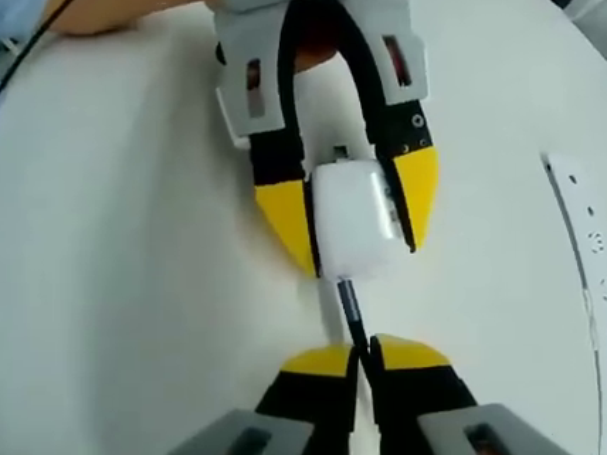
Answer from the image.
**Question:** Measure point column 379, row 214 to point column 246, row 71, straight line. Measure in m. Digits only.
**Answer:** 0.082

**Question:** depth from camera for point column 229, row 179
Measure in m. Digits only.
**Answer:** 0.163

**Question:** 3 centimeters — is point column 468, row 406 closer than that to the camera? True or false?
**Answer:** false

